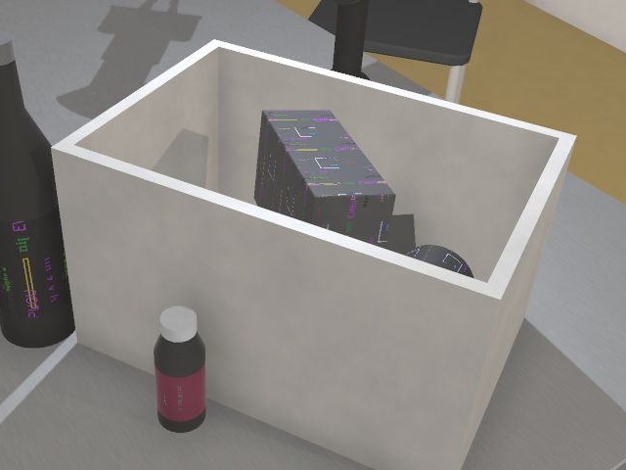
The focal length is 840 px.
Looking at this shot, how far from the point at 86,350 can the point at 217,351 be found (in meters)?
0.158

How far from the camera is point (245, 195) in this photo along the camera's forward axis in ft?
3.144

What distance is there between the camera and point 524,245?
0.622 meters

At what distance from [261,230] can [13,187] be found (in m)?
0.225

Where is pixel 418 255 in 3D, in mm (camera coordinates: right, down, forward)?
(93, 18, 746)

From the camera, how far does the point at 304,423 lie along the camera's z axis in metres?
0.730

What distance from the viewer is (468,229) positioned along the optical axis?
0.851 meters

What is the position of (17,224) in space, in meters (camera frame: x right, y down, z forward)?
(-0.255, -0.009, 0.722)

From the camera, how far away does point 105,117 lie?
0.734m

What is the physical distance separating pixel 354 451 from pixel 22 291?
0.332m

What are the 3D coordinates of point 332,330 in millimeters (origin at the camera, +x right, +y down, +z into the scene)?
(15, 74, 656)

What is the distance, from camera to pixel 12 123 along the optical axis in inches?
27.11

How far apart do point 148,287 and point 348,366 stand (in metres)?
0.190

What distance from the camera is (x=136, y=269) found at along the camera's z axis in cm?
72.1

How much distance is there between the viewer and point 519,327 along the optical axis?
87.6cm

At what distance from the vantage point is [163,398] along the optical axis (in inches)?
28.22

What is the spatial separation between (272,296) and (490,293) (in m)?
0.178

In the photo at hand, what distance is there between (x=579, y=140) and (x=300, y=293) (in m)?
2.297
